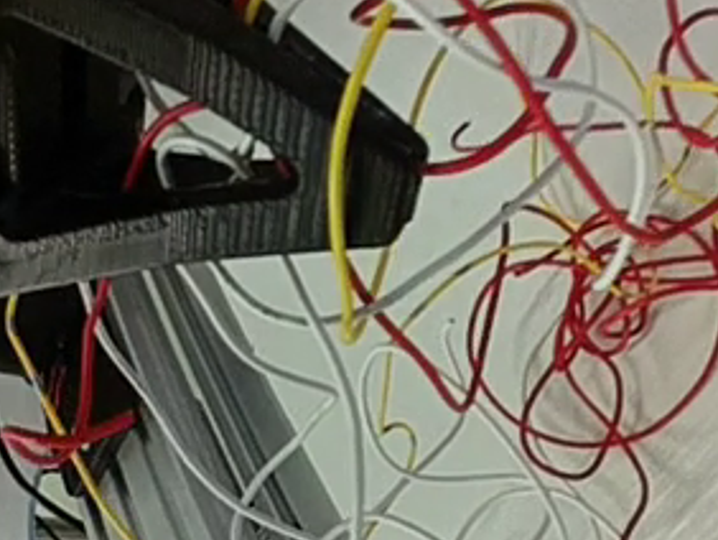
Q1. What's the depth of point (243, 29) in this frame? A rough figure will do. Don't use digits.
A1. twelve centimetres

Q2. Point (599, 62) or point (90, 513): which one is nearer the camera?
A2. point (599, 62)

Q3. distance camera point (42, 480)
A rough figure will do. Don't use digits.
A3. forty-eight centimetres

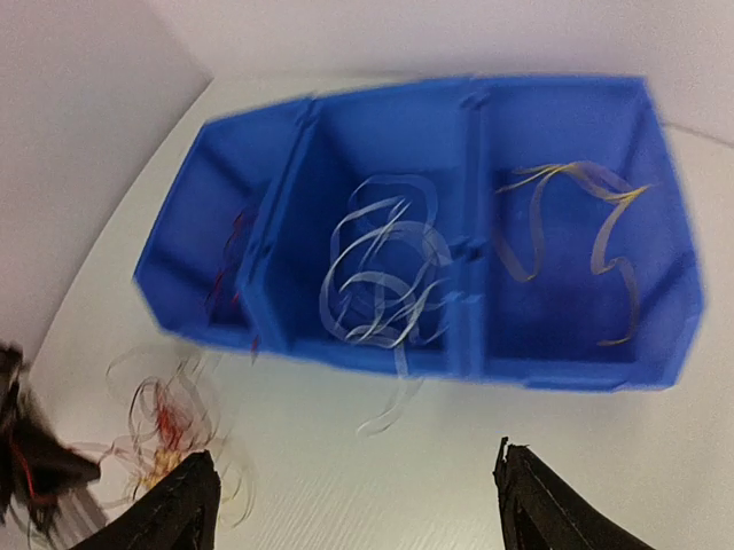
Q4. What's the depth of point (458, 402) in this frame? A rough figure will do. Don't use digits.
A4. thirty-one centimetres

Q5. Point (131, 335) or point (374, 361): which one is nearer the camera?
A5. point (374, 361)

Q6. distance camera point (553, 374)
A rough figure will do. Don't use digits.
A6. twenty-five centimetres

